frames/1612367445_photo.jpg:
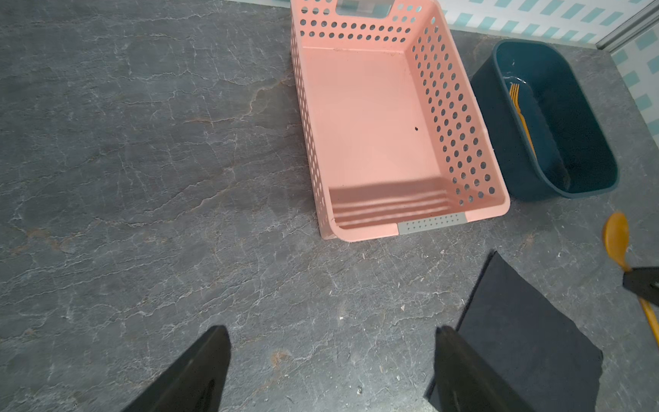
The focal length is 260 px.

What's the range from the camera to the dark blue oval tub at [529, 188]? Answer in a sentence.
Measured from the camera, the dark blue oval tub at [529, 188] is 0.358m away.

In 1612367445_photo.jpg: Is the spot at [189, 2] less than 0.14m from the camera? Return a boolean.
False

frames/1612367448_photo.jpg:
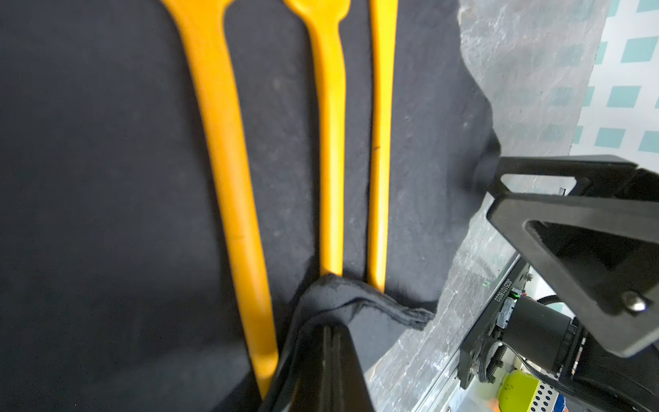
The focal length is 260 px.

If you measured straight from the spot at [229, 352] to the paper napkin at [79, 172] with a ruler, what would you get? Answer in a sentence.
The spot at [229, 352] and the paper napkin at [79, 172] sit about 0.057m from each other.

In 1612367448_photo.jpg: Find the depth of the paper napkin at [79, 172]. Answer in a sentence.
The distance from the camera to the paper napkin at [79, 172] is 0.046m.

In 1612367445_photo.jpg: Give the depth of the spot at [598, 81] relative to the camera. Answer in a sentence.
The depth at the spot at [598, 81] is 0.539m.

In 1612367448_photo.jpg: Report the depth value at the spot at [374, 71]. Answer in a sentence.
Along the camera's viewing axis, the spot at [374, 71] is 0.082m out.

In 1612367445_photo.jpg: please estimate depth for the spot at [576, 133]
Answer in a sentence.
The distance between the lens and the spot at [576, 133] is 0.411m.

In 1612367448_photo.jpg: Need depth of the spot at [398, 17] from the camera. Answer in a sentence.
Looking through the camera, the spot at [398, 17] is about 0.082m away.

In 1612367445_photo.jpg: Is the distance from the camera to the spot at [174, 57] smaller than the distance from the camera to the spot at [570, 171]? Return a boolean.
True

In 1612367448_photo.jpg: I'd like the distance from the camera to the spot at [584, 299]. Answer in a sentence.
The spot at [584, 299] sits 0.121m from the camera.

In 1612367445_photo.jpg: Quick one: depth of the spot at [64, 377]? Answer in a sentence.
From the lens, the spot at [64, 377] is about 0.224m away.

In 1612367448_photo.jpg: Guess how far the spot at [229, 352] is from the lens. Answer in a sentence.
The camera's distance to the spot at [229, 352] comes out to 0.077m.

